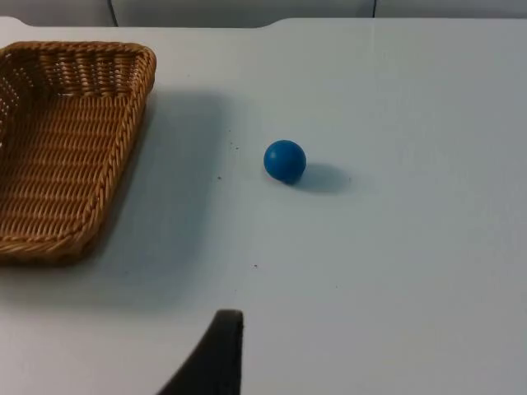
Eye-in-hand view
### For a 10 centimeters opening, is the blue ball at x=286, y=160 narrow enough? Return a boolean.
true

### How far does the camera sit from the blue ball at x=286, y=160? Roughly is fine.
about 0.48 meters

